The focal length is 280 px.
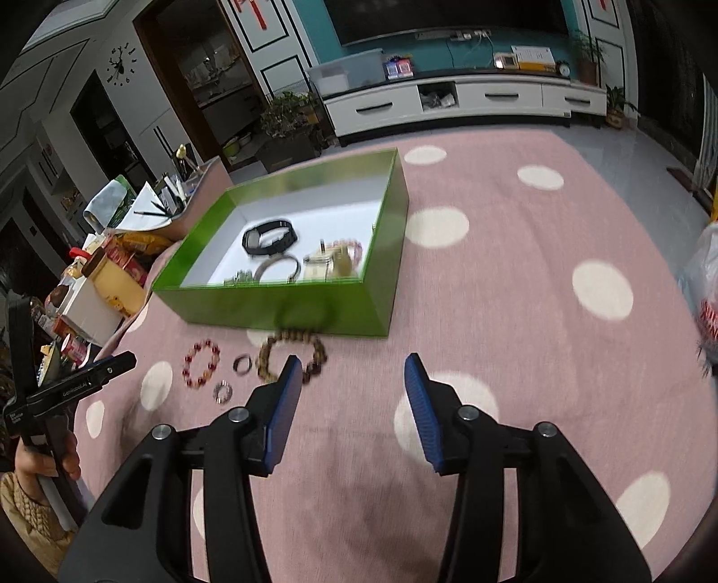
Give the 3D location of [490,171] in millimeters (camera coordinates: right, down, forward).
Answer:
(193, -172, 335)

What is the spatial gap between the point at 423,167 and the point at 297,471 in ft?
1.366

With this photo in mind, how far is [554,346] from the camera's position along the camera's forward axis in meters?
0.169

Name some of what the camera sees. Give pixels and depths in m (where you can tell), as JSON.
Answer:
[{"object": "brown bracelet", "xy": [320, 351]}, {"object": "tabletop", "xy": [516, 337], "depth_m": 0.186}]

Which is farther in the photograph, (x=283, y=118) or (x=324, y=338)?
(x=283, y=118)

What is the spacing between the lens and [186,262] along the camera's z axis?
32.2 centimetres

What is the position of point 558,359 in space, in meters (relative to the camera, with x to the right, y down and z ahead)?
(0.153, 0.051, 0.162)

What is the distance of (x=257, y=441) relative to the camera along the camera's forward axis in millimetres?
68

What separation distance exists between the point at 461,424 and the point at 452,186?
33.2 cm

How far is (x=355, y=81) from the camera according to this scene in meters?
1.367

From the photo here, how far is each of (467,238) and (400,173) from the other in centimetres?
10.5

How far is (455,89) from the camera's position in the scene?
1276 mm

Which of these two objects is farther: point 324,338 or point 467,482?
point 324,338

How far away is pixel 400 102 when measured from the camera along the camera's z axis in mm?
1414

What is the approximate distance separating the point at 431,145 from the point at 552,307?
37.1 centimetres

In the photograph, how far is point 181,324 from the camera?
32.4 cm

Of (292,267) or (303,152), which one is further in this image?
(303,152)

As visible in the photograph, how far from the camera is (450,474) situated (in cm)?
6.3
